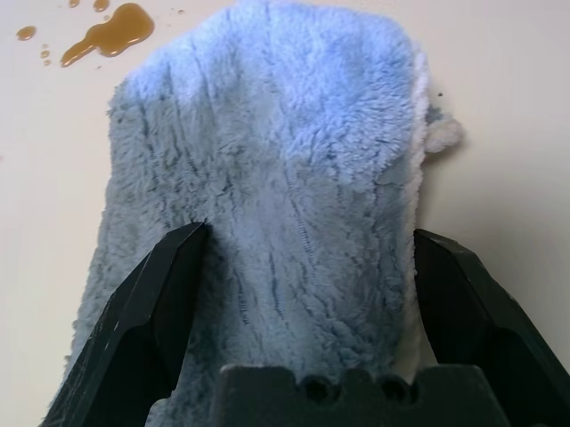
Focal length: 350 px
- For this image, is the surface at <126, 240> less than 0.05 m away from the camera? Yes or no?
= no
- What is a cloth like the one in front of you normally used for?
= Wiping up spills and cleaning surfaces.
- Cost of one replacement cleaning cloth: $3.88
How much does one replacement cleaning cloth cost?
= One replacement cleaning cloth costs $3.88.
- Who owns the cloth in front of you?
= Can't tell from the photo.
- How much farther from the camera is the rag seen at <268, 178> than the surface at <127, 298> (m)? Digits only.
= 0.038
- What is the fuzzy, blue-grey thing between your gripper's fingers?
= A fluffy cloth.
